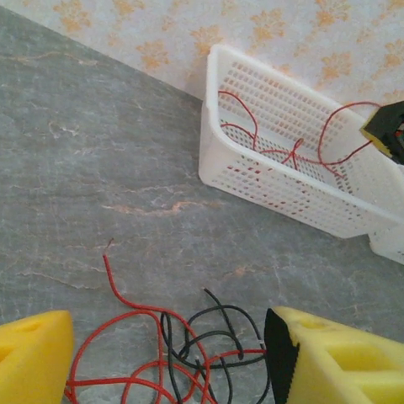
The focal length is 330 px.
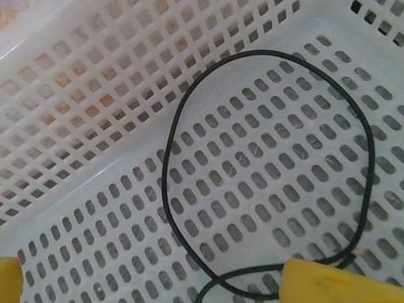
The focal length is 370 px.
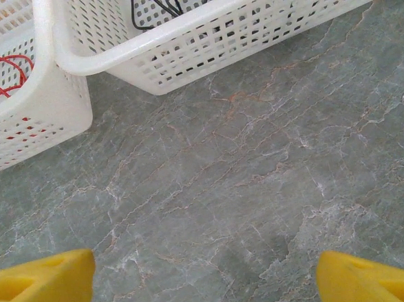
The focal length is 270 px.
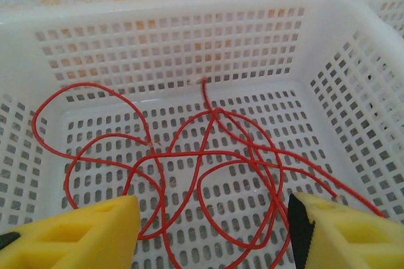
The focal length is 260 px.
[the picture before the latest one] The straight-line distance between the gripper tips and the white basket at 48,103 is 0.19 m.
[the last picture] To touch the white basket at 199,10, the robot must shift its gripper 0.01 m to the left, 0.05 m up and 0.18 m forward.
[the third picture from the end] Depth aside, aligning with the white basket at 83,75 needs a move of 0.04 m to the left and 0.02 m up.
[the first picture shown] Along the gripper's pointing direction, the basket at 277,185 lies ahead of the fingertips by 0.33 m.
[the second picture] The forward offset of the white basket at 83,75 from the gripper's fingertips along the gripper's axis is 0.12 m.
